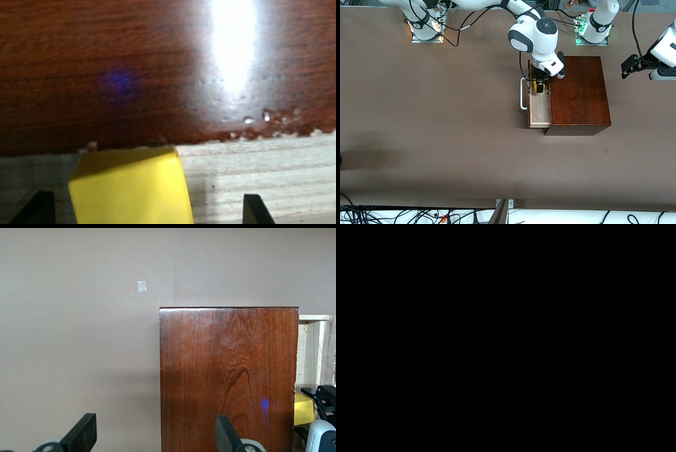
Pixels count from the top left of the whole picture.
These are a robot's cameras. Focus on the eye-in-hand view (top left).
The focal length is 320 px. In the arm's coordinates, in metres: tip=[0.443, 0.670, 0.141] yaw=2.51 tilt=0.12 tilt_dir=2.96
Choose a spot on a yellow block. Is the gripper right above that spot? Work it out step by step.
Yellow block: at (133, 212)
Spot straight below the gripper: (151, 202)
Offset right in the image ≈ -0.009 m
Offset up in the image ≈ 0.006 m, ignoring height (the point only appears below the landing spot because of the viewpoint)
Image right, in the arm's axes = (cos(yaw), sin(yaw)) = (cos(2.51), sin(2.51)) = (-0.807, 0.590)
Image up, in the arm's axes = (-sin(yaw), cos(yaw)) = (-0.590, -0.807)
Move = offset right · image right + offset up · image up = -0.009 · (-0.807, 0.590) + 0.006 · (-0.590, -0.807) = (0.004, -0.010) m
New position = tip + move = (0.443, 0.670) + (0.004, -0.010) = (0.447, 0.660) m
Length of the move = √(0.004² + (-0.010)²) = 0.011 m
Lined up (within 0.02 m)? 0.011 < 0.02, so yes
